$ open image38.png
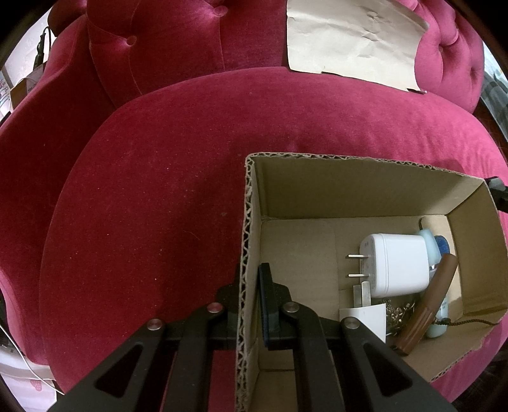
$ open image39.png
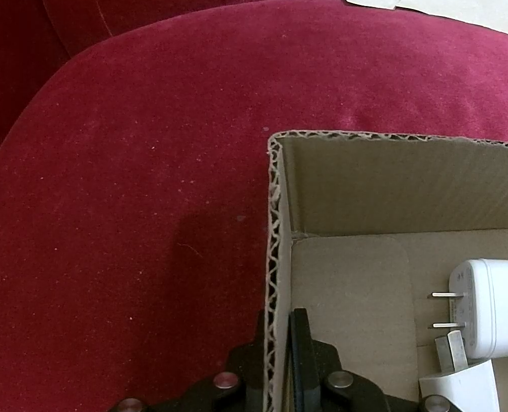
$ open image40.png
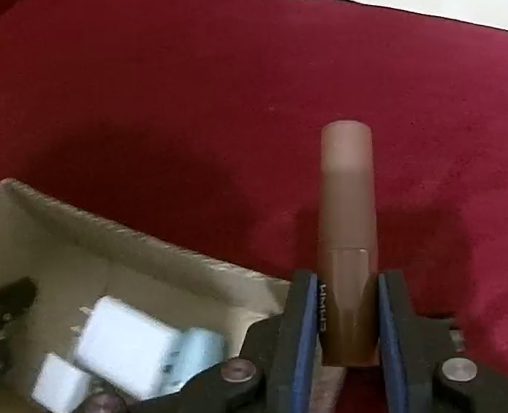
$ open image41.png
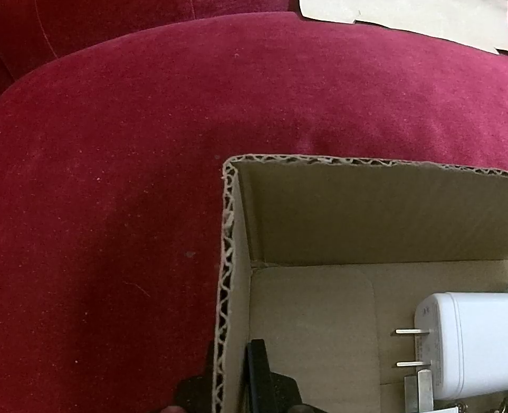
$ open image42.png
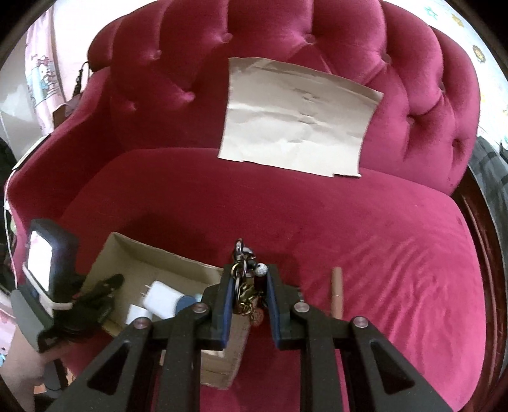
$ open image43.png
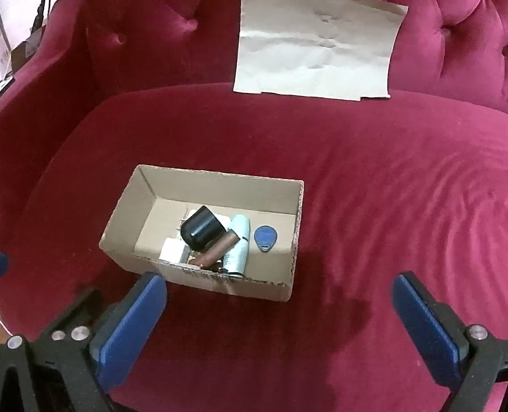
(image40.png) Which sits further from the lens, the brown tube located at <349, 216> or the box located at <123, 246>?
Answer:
the box
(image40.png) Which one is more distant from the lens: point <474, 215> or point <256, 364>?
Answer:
point <474, 215>
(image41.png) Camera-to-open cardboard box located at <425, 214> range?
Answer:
11.3cm
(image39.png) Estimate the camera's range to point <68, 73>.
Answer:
31.0cm
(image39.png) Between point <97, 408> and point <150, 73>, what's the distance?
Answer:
26.2cm
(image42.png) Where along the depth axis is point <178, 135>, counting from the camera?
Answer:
46.2cm
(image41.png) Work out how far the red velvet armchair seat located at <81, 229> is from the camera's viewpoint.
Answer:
16.6cm
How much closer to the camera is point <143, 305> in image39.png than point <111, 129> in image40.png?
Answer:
19.4cm
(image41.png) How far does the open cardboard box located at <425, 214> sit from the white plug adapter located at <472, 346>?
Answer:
5.5cm
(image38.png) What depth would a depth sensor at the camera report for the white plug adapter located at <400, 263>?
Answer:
9.8cm
